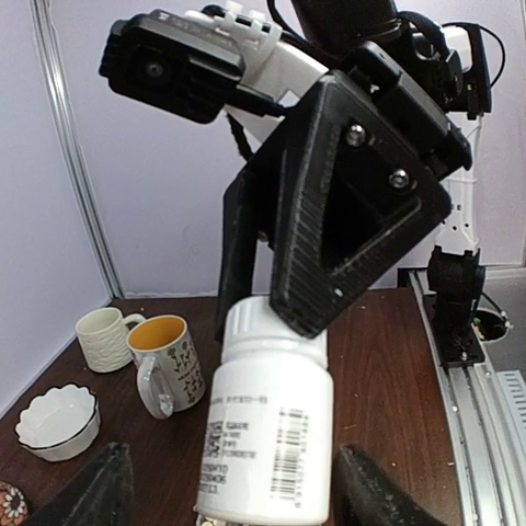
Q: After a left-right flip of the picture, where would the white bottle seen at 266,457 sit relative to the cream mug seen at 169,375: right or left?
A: Left.
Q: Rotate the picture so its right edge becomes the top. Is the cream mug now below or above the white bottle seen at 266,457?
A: Below.
